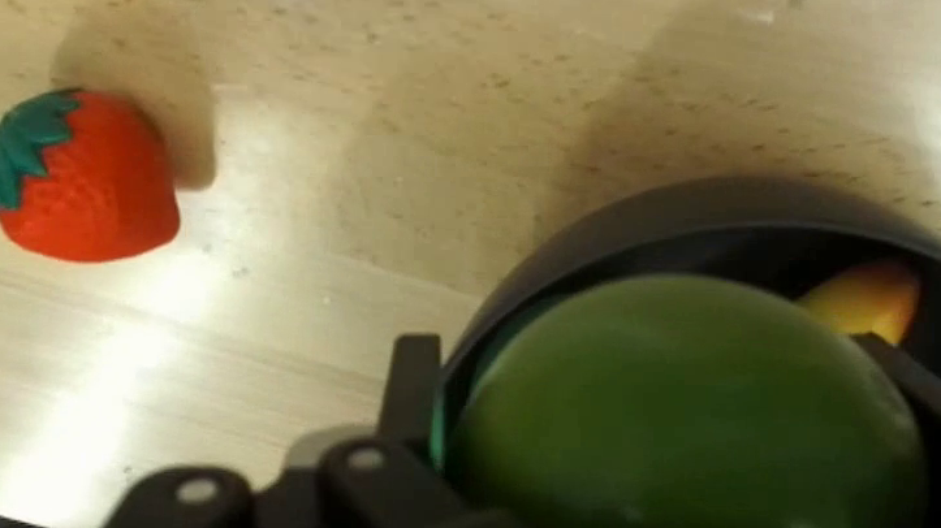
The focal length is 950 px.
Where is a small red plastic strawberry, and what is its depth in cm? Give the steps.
Pixel: (100, 185)
Endpoints: (66, 90), (88, 261)
Size in pixels = √((88 - 66)² + (261 - 90)²) = 172 px
Real size ≈ 4.4 cm
Distance from the camera = focal length · real size / size in pixels = 950 · 4.4 / 172 = 24.3 cm
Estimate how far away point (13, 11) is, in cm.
25.4
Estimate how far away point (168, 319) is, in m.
0.311
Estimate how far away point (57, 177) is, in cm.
23.6
